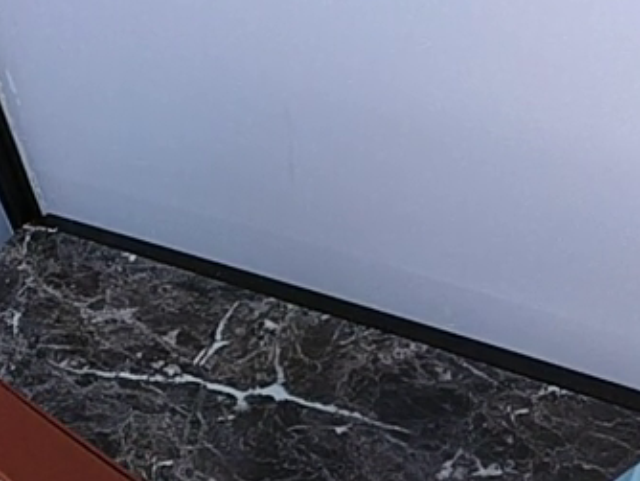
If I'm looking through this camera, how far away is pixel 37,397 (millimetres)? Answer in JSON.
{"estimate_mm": 470}
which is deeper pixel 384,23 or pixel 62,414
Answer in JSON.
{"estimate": "pixel 62,414"}
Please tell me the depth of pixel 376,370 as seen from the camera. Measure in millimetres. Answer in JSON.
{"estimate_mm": 473}
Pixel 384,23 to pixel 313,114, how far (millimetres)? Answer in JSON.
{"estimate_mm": 92}
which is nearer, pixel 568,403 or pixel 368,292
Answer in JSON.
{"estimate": "pixel 568,403"}
